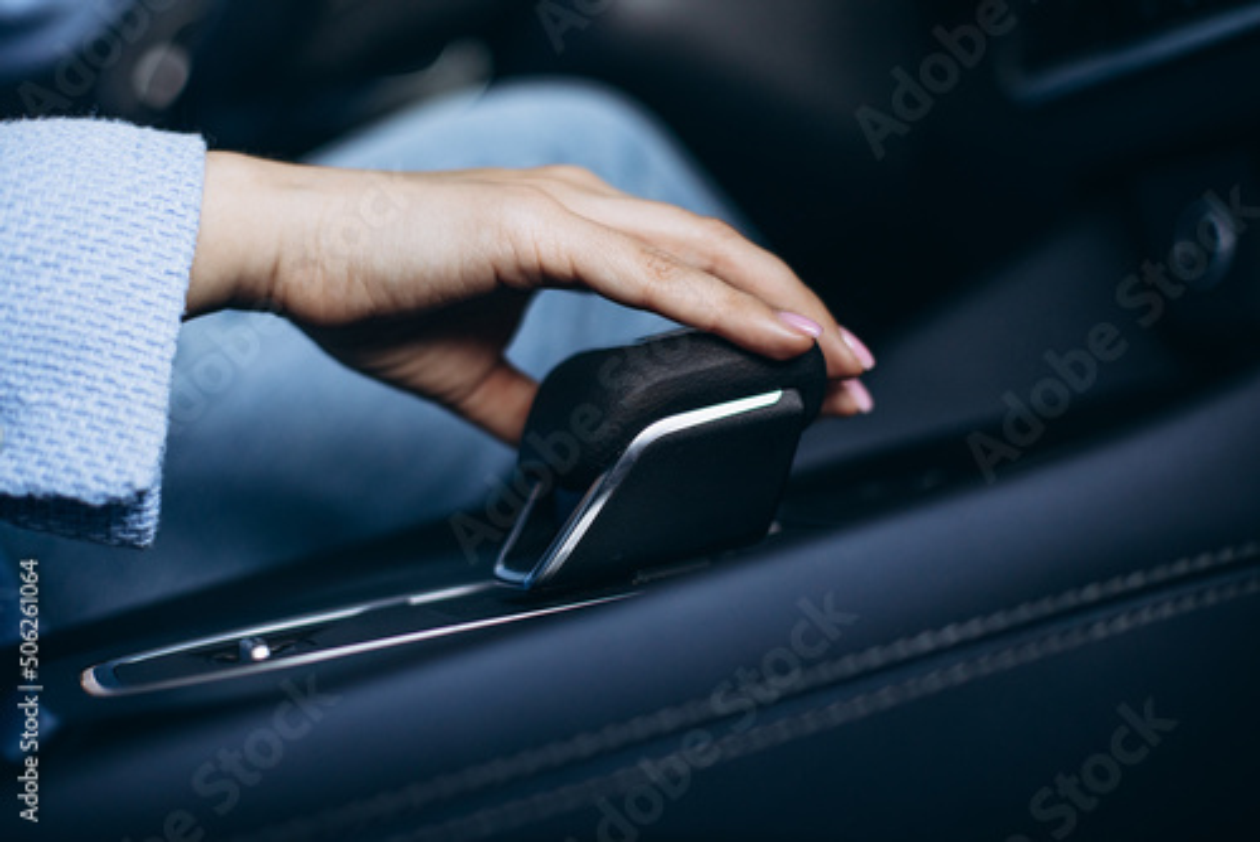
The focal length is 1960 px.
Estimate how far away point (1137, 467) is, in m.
0.504
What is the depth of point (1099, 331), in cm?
61.6
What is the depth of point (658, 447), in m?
0.459
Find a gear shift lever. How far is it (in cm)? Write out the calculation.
Position in the image: (656, 457)
Endpoints: (495, 570), (822, 361)
Span in pixels = sqrt((822 - 495)^2 + (570 - 361)^2) = 388 px
Actual span: about 9.3 cm
Distance = focal length * actual span / span in pixels = 1960 * 9.3 / 388 = 47.0 cm
